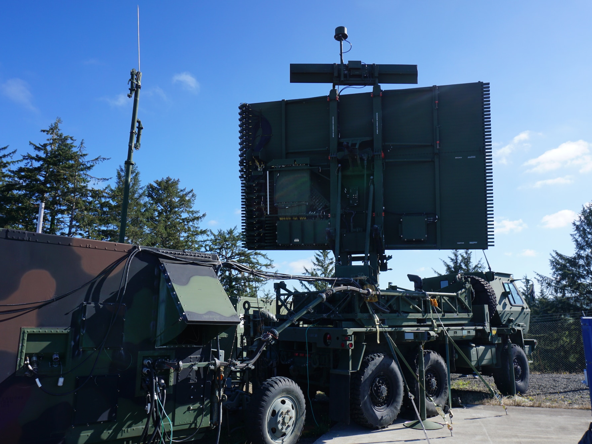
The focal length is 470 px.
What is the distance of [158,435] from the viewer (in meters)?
5.55

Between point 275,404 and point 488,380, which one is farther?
point 488,380

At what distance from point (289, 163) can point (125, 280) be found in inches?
286

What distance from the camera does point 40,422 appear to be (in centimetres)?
480

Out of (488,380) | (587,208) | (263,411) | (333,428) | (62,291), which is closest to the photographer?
(62,291)

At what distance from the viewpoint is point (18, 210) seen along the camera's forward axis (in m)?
23.2

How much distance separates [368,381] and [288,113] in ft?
24.9

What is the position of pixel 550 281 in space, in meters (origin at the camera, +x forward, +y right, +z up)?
(29.37, 15.82, -3.73)

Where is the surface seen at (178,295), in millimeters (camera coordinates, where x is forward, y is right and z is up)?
(5744, -1435, -904)

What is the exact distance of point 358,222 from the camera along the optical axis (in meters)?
12.2

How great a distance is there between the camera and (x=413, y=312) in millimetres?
9487

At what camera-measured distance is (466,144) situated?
11711mm

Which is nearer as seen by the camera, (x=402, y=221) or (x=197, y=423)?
(x=197, y=423)

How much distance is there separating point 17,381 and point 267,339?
342 centimetres

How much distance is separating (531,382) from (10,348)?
47.0ft

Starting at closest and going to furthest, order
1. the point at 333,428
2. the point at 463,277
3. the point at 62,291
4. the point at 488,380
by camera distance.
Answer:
1. the point at 62,291
2. the point at 333,428
3. the point at 463,277
4. the point at 488,380

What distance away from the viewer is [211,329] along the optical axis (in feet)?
20.2

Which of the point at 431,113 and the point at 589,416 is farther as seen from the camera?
the point at 431,113

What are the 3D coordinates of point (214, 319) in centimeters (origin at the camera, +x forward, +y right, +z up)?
(580, -101, -120)

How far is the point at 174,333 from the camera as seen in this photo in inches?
227

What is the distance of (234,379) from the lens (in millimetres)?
8048

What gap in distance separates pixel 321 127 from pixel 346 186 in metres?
1.71

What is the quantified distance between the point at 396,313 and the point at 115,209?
68.7 feet
